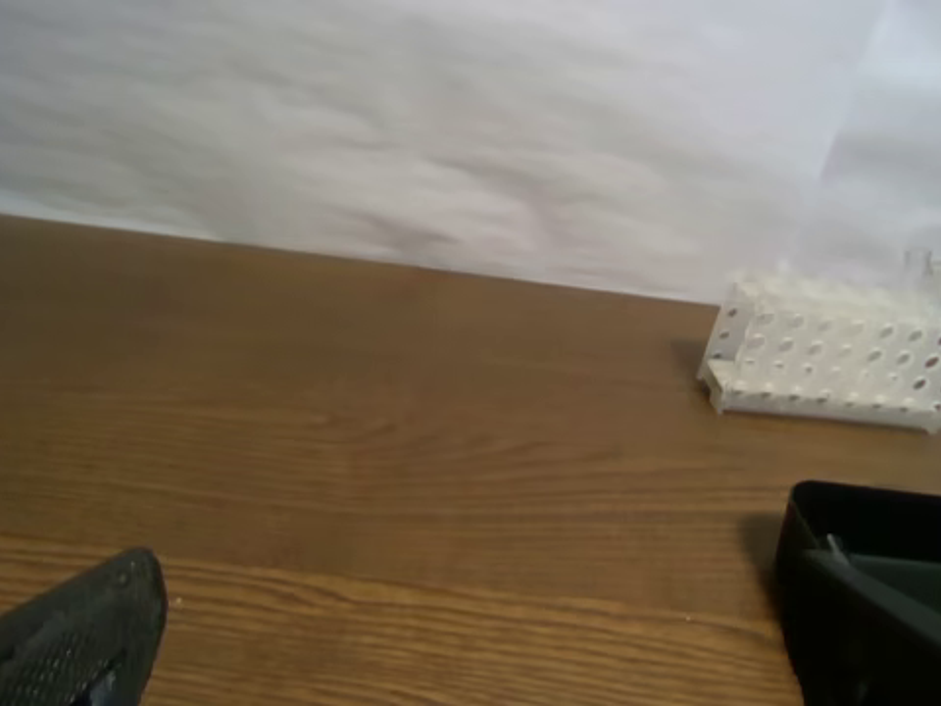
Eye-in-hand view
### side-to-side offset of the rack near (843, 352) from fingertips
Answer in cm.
Right 25cm.

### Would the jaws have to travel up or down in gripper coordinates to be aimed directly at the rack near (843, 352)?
Down.

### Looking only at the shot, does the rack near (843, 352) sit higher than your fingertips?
Yes.

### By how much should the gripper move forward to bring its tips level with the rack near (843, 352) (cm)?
35cm.

